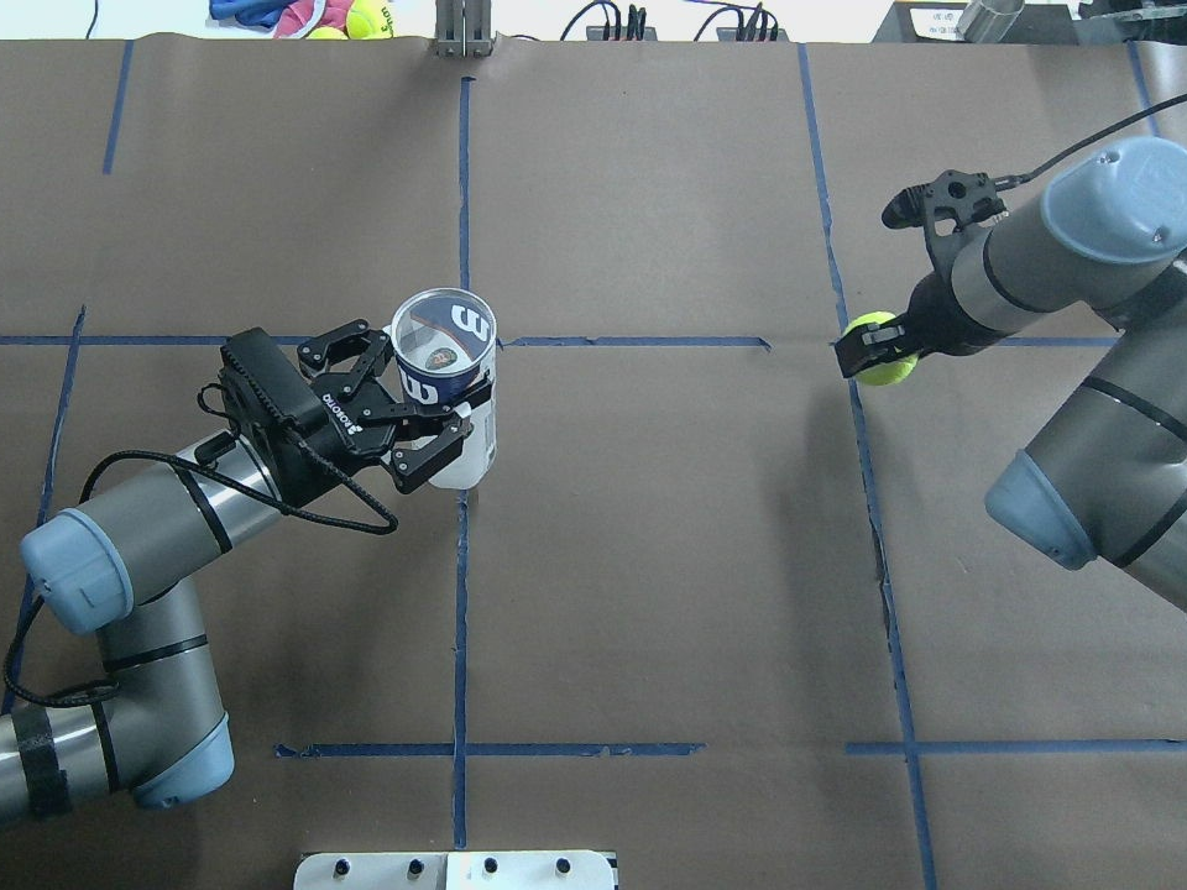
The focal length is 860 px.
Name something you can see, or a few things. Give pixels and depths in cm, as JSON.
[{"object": "blue and pink cloth", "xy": [288, 16], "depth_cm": 116.9}, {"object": "yellow tennis ball on desk", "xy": [364, 19], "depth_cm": 111.5}, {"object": "aluminium frame post", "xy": [464, 27], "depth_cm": 99.2}]
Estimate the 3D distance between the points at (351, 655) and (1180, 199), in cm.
68.1
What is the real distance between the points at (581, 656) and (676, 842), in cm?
17.1
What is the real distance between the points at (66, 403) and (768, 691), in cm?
72.8
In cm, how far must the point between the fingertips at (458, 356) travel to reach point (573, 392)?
23.4
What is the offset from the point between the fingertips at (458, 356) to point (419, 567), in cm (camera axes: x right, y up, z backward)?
-4.0, -18.5, -14.2
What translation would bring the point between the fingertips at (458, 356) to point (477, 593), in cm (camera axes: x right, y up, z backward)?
1.5, -20.7, -12.5
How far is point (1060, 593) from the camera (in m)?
0.807
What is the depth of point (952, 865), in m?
0.730
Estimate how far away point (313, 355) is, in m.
0.648
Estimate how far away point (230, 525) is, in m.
0.567
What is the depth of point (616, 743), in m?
0.760
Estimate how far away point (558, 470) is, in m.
0.850
